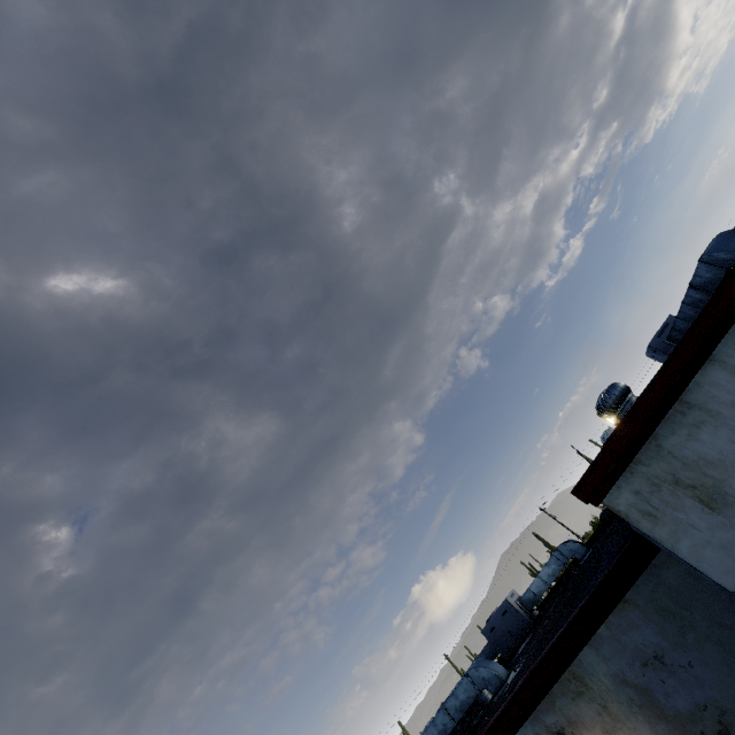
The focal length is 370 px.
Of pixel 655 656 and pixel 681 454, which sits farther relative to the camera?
pixel 655 656

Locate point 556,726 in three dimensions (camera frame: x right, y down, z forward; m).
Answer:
(2.48, 4.71, 4.82)

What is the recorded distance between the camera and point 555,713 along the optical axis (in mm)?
4855

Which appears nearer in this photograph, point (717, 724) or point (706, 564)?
point (706, 564)

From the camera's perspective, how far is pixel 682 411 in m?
3.52

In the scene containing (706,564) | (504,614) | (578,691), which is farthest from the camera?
(504,614)

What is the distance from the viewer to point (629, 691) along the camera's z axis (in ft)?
14.8

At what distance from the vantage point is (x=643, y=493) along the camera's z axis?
11.7 feet

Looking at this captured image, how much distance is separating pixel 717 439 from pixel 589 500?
122 centimetres

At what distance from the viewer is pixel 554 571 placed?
10.9 m

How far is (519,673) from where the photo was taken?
744cm

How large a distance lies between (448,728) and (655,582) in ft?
22.2

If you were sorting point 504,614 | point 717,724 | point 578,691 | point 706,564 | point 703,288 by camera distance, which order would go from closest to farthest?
point 706,564, point 717,724, point 578,691, point 703,288, point 504,614

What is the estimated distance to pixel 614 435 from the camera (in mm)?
3701

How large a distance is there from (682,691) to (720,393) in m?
3.64

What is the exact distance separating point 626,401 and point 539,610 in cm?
999

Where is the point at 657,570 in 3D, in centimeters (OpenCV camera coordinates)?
(361, 253, 458)

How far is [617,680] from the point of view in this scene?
15.0 feet

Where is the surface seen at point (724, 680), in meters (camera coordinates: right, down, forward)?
(3.98, 3.49, 4.10)

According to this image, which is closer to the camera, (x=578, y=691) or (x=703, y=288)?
(x=578, y=691)

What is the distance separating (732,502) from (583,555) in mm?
8995

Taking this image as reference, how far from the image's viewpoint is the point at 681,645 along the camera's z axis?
14.2 ft

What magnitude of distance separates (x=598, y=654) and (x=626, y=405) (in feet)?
11.0
